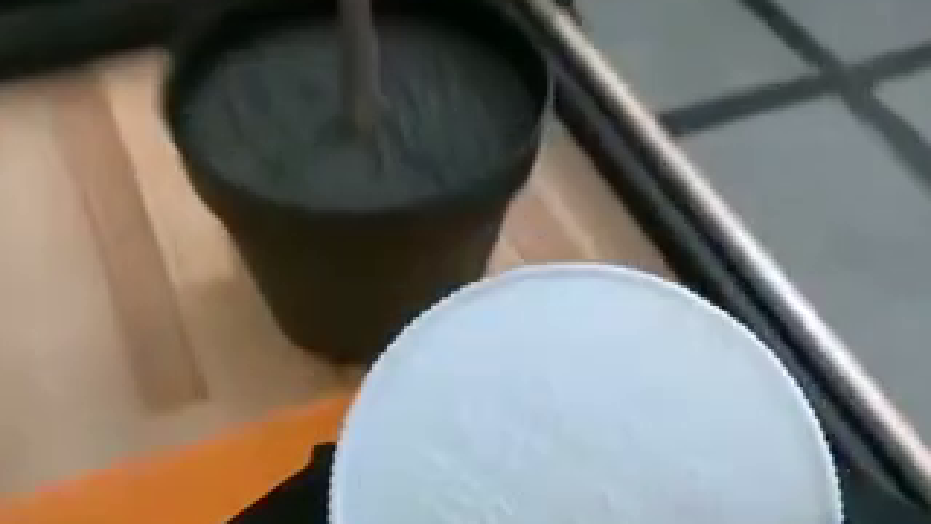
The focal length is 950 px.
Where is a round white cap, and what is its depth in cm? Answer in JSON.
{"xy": [583, 516], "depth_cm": 8.3}
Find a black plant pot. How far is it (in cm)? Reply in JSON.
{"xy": [362, 147], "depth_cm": 27.9}
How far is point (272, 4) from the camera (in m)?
0.32
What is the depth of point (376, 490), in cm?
8.4
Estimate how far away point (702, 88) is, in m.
1.73
